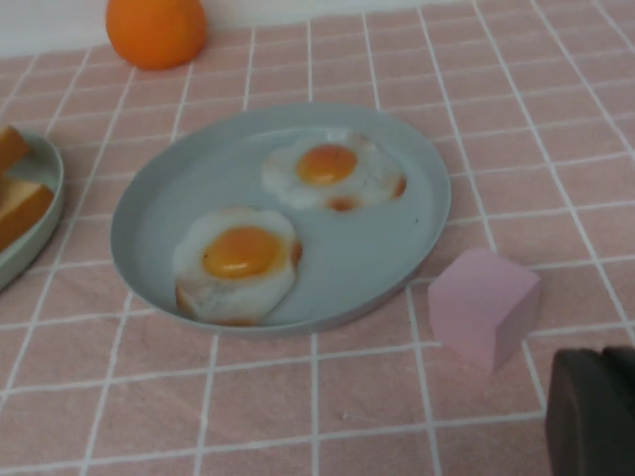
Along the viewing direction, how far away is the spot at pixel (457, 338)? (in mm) 259 millimeters
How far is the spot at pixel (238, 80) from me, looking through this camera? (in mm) 475 millimeters
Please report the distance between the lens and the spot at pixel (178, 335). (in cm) 29.8 centimeters
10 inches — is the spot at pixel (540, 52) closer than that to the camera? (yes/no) No
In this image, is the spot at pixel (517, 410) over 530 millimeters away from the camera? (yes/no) No
